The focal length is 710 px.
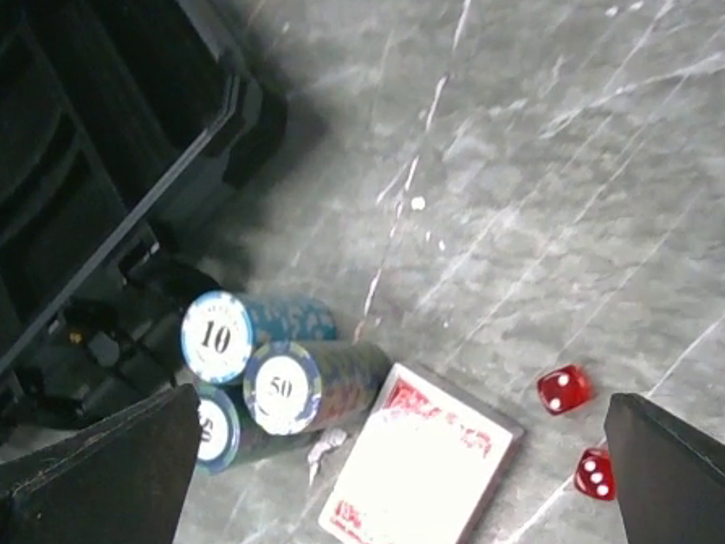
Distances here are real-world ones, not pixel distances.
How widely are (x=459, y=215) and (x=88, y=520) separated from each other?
255mm

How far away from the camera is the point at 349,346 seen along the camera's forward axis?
1.072ft

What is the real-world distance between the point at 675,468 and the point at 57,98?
424 mm

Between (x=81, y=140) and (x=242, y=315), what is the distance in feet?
0.592

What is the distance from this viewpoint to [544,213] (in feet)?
1.033

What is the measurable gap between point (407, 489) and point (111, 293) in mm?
190

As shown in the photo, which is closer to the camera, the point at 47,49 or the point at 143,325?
the point at 143,325

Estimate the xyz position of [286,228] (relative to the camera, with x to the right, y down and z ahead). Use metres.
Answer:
(-0.040, -0.023, 0.384)

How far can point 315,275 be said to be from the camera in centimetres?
37.2

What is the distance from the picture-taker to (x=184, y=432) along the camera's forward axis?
14.2 cm

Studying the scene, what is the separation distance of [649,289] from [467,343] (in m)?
0.086

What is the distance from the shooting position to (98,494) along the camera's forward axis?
107mm

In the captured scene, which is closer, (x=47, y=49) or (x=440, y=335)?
(x=440, y=335)

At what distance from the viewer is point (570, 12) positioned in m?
0.316

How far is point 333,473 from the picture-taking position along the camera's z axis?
35.9 centimetres

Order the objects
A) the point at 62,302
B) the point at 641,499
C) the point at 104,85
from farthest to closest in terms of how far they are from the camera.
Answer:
the point at 104,85
the point at 62,302
the point at 641,499

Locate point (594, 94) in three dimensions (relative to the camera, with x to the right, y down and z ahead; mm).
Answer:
(103, -78, 308)

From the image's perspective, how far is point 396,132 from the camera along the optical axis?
35.5cm

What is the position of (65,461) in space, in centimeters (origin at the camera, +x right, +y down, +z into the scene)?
(-4.2, 2.7, 10.1)

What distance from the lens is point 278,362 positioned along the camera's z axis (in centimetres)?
30.0

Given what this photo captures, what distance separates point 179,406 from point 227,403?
6.85 inches

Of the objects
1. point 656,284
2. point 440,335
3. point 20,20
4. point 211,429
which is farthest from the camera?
point 20,20
